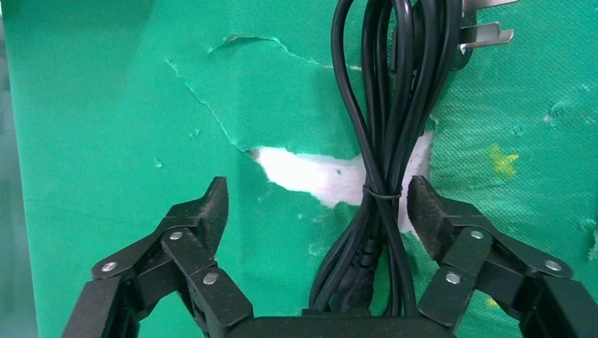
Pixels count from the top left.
pixel (x=560, y=57) depth (cm): 13.5
pixel (x=178, y=129) z distance from camera (cm): 22.4
pixel (x=254, y=30) distance from lens (cm): 18.8
measured depth of pixel (x=197, y=74) (cm): 21.0
estimated depth of pixel (x=444, y=48) (cm): 12.0
